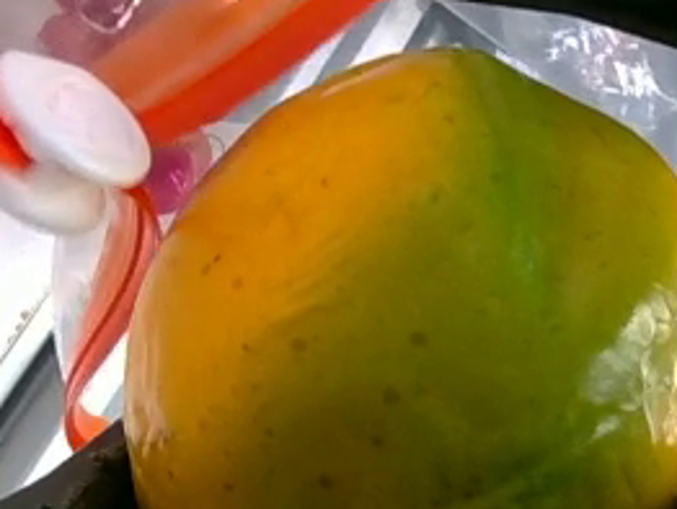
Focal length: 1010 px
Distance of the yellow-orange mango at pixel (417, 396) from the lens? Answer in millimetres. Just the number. 85
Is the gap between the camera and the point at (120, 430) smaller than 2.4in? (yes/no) No
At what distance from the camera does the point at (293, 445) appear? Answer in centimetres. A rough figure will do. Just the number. 9
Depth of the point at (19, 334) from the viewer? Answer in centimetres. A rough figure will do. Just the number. 28
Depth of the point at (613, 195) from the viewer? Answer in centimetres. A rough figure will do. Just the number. 9
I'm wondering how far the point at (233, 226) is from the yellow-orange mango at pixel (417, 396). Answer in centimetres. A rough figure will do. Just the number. 2
